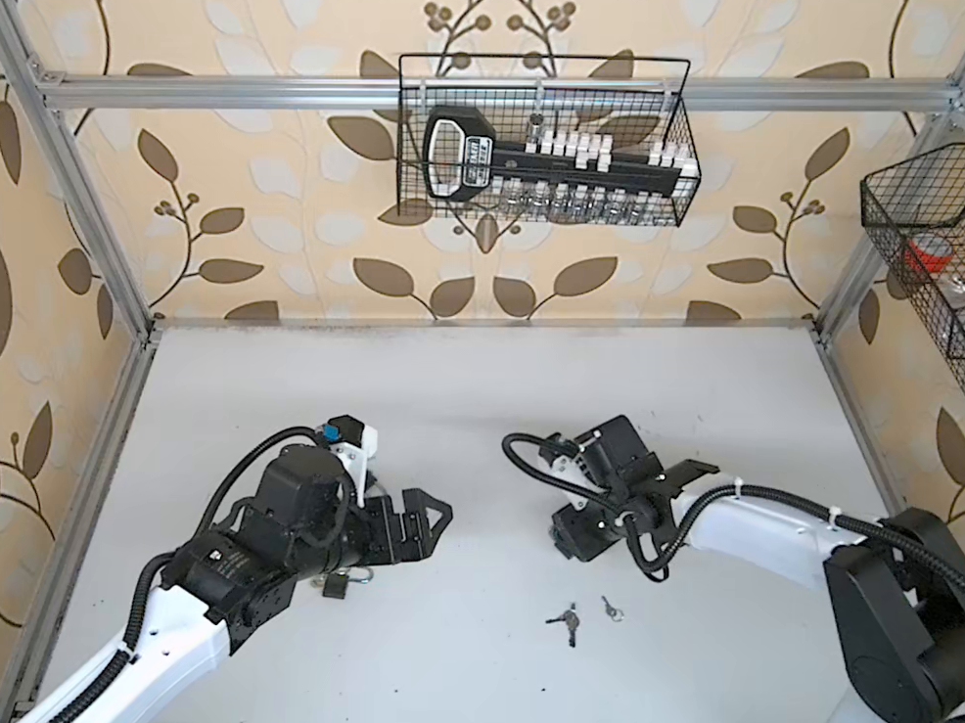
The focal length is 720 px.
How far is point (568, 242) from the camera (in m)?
1.138
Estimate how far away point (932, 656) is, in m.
0.472
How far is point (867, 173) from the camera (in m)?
0.863
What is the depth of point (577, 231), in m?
1.138
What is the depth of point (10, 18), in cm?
86.9
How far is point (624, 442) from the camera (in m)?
0.756
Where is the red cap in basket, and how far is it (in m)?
(928, 252), 0.893 m
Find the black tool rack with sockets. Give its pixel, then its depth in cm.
(554, 174), 86.7 cm
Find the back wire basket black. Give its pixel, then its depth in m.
(483, 140), 0.840 m
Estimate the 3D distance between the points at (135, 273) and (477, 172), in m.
0.647
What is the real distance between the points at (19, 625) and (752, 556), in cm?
89.4
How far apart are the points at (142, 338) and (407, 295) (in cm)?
47.2
